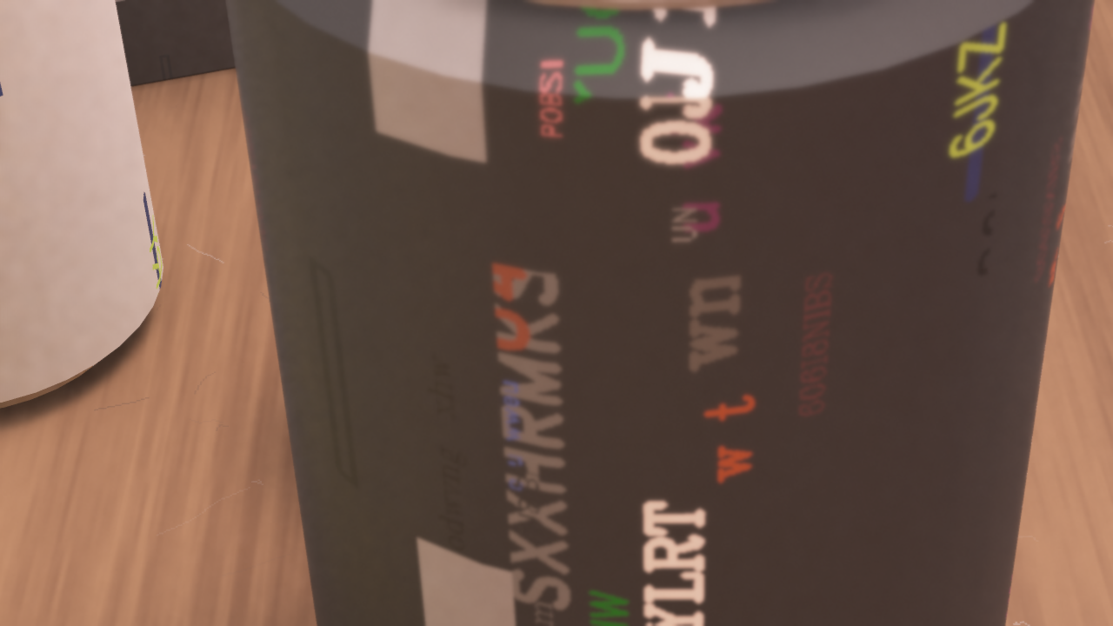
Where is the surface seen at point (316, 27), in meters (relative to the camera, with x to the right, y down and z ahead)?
(-0.021, -0.025, 0.185)

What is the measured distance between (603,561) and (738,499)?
0.01 metres

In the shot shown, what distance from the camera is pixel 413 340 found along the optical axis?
20.0 centimetres

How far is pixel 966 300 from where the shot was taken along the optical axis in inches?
7.92

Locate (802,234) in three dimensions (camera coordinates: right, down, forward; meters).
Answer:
(0.021, -0.007, 0.185)

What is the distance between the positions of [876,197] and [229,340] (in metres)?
0.20

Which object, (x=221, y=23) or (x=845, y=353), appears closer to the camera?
(x=845, y=353)

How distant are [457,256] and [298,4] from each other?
0.03 metres

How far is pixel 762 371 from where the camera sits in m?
0.19

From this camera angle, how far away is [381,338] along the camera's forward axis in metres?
0.20

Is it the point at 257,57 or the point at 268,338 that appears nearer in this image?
the point at 257,57

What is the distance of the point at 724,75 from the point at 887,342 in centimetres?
3.5

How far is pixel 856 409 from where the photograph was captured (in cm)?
20.1

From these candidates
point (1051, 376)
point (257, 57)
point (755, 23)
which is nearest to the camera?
point (755, 23)

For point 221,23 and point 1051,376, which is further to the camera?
point 221,23

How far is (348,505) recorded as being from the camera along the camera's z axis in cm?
22.6

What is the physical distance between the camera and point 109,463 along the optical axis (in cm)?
34.0

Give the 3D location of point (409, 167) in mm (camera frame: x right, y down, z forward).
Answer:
(-13, -13, 187)

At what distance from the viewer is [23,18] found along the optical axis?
310mm

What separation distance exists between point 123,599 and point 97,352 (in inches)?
1.95

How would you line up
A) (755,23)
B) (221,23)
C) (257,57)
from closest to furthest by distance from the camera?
(755,23)
(257,57)
(221,23)

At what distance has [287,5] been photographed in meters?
0.19
